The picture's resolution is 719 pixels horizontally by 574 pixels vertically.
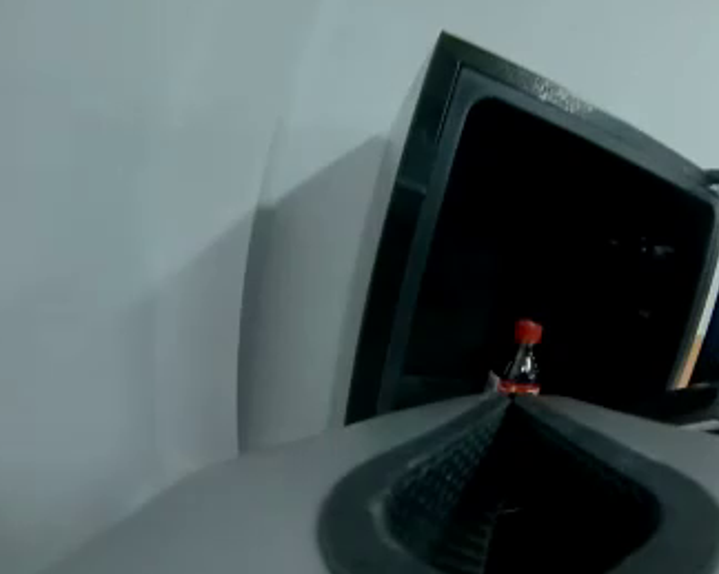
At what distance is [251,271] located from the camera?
598 millimetres

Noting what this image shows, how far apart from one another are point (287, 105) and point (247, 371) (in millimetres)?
456

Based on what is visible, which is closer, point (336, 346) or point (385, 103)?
point (385, 103)

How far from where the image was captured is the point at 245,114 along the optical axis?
47.4cm

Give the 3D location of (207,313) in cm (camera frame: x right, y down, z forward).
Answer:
(-23.5, 4.3, 54.8)

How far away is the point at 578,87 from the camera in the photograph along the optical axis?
18.54 inches

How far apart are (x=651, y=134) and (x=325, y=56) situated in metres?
0.683

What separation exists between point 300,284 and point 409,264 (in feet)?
1.304

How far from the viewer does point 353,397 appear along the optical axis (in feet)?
0.834

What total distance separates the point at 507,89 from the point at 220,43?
463mm

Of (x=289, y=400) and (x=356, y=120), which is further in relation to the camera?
(x=289, y=400)

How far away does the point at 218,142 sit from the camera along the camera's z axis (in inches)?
19.06

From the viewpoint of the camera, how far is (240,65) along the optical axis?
456 mm

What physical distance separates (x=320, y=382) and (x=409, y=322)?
448 mm

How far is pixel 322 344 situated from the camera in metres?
0.626

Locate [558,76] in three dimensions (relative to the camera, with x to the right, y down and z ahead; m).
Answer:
(0.343, -0.400, 0.470)

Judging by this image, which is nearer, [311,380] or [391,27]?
[391,27]

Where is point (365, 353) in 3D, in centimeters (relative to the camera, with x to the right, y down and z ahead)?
(0.3, 4.6, 24.4)

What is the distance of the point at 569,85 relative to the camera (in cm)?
47.2

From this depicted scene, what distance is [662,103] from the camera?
45.2 centimetres

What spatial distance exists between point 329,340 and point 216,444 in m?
0.279
